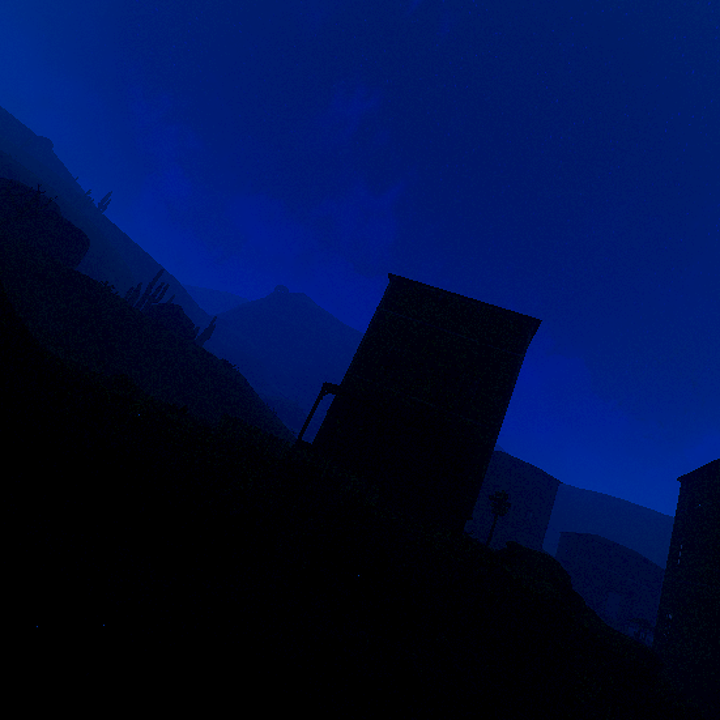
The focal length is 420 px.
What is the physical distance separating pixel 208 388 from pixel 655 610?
155 ft

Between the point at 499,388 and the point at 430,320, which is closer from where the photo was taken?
the point at 499,388

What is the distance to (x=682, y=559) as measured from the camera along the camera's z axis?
22921 mm

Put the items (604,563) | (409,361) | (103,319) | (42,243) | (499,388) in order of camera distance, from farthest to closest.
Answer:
(604,563) > (42,243) > (103,319) > (409,361) > (499,388)

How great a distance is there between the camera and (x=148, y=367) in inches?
1198

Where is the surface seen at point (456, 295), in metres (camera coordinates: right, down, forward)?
(5.26, -3.46, 22.07)

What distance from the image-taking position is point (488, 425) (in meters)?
19.8

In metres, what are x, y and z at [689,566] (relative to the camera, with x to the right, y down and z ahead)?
(17.40, 10.84, 21.84)

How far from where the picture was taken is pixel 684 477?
84.3ft

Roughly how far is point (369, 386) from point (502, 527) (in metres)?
30.5

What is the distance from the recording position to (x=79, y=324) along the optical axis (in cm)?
2613

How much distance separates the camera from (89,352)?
84.1 ft

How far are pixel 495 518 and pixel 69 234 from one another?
4012cm

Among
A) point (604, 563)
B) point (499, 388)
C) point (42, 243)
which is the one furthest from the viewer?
point (604, 563)

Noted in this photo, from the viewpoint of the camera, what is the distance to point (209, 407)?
32423 millimetres

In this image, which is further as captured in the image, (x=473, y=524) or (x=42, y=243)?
(x=473, y=524)

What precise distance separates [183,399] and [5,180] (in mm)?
24778

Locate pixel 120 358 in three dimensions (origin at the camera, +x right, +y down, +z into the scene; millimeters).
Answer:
(-15351, -145, 27844)

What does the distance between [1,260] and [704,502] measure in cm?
4073

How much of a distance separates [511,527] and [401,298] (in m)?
31.9

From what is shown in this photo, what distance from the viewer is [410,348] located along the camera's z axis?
2175 centimetres

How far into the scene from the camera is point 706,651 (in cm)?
1777

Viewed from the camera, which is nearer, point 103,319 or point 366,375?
point 366,375
